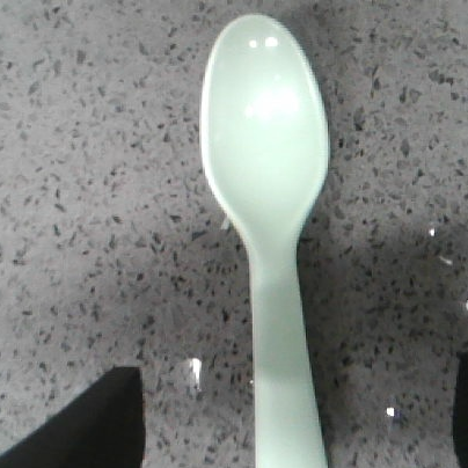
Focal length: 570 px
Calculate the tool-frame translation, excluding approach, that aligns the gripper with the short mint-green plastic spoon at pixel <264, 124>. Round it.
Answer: 1 centimetre left, 5 centimetres up
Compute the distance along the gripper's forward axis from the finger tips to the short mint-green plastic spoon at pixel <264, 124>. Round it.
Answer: 5 centimetres
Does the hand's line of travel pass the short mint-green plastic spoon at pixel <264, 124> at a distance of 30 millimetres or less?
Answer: no
